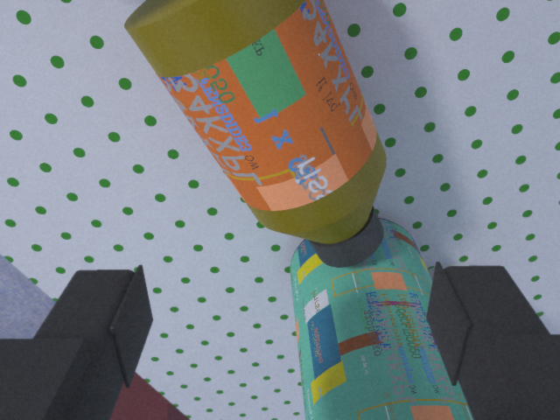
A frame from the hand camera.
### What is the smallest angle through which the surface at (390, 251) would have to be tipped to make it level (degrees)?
~90°

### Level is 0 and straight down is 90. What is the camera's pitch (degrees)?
~52°

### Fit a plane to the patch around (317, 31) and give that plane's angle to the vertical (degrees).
~35°

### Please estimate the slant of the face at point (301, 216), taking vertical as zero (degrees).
~76°

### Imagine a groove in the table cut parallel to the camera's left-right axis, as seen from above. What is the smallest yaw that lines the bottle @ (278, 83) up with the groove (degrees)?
~64°

